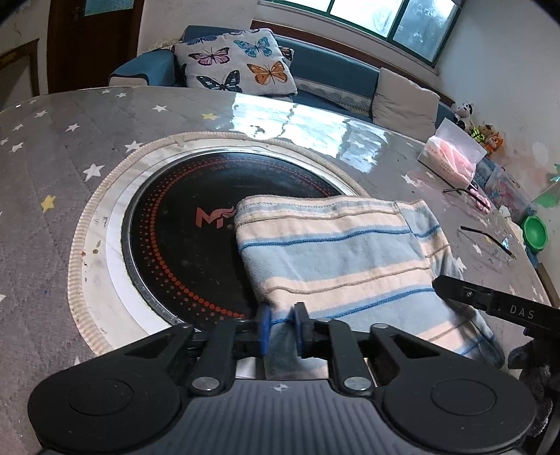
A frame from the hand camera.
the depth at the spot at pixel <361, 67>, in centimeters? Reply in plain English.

The spot at pixel <361, 67> has a depth from the camera of 146.1 cm.

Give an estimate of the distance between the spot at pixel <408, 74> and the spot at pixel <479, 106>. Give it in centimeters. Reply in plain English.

In the real scene, the spot at pixel <408, 74> and the spot at pixel <479, 106> are separated by 76.7 cm, point to point.

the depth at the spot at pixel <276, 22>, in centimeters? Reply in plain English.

The estimated depth of the spot at pixel <276, 22> from the camera is 158.5 cm.

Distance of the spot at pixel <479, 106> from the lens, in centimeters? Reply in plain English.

The range from the camera to the spot at pixel <479, 106> is 161.5 cm.

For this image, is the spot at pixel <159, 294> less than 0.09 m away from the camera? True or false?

False.

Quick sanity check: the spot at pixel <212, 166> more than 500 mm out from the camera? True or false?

False.

